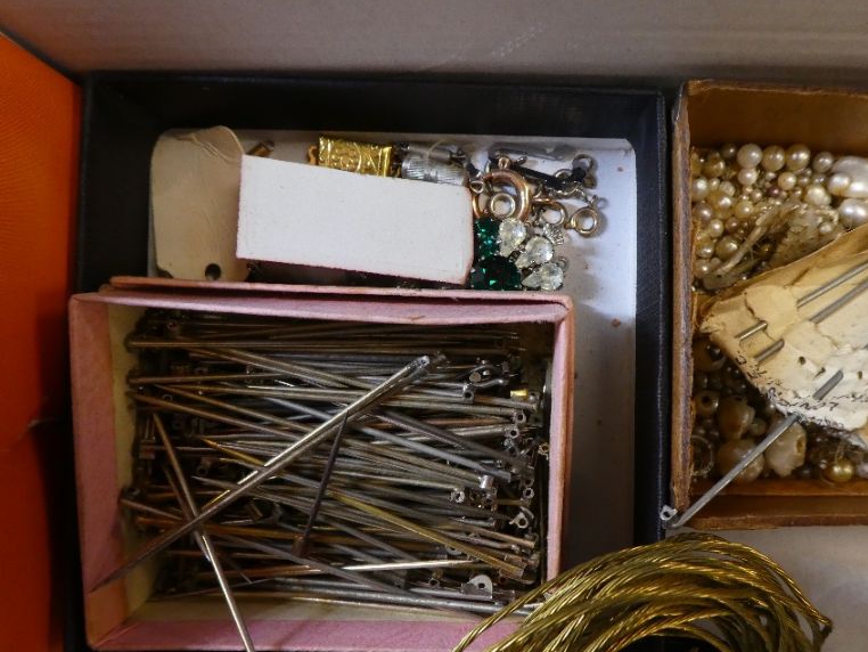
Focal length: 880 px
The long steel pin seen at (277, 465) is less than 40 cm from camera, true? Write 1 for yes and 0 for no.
1
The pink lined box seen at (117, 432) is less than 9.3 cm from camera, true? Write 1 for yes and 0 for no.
0
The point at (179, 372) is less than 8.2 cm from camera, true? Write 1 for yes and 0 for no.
0
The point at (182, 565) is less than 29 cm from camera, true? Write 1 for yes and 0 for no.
1
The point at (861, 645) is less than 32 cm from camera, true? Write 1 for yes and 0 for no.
1
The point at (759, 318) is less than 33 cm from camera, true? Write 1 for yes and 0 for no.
1
